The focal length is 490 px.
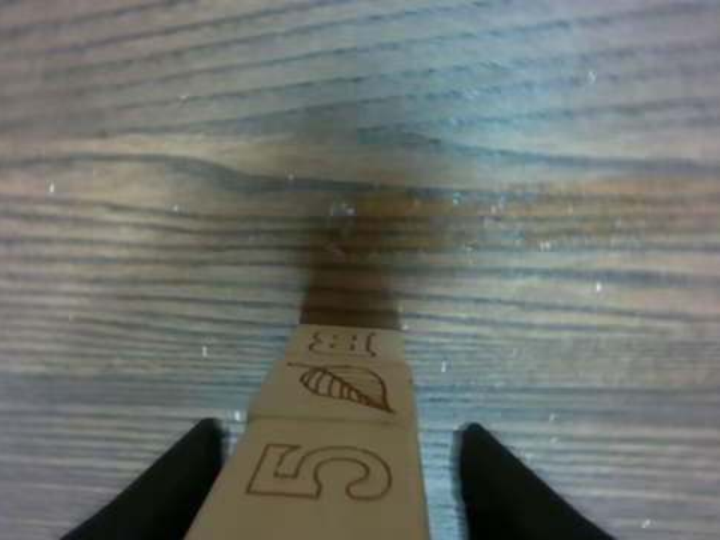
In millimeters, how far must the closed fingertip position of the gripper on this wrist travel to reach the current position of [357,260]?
57

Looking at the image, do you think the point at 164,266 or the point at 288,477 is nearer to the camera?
the point at 288,477

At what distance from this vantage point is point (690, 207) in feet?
0.431

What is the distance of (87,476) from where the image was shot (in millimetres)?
156

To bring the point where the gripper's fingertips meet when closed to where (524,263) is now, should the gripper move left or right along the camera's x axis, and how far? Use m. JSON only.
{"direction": "right", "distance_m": 0.047}

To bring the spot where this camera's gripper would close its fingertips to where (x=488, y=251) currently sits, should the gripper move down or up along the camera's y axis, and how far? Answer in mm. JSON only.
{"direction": "up", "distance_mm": 40}

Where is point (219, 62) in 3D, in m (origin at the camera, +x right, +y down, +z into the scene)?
(-0.038, -0.057, 0.131)

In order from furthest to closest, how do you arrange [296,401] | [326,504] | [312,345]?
1. [312,345]
2. [296,401]
3. [326,504]

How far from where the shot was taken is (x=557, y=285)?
0.137 m

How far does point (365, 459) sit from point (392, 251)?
0.074 m

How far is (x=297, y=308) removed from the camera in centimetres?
14.2

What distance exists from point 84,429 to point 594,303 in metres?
0.160

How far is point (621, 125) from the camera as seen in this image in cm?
12.9

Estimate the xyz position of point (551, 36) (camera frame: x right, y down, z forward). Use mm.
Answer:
(50, -60, 126)

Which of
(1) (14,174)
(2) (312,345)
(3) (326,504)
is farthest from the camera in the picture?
(1) (14,174)

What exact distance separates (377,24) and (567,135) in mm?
58

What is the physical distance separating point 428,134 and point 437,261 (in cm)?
3.5

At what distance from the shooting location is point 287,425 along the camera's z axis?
0.261 ft

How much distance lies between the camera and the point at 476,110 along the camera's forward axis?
13.0 cm

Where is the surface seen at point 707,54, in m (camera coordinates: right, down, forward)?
(0.089, -0.055, 0.125)

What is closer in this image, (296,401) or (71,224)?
(296,401)

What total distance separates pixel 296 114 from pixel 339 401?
0.265ft

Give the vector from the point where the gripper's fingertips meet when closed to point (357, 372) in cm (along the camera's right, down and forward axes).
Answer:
(0.1, -1.3, 0.5)

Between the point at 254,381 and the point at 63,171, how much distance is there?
8.3cm

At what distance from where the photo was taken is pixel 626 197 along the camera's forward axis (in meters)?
0.132

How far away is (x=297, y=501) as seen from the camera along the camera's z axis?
6.3cm

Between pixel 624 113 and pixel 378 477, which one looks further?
pixel 624 113
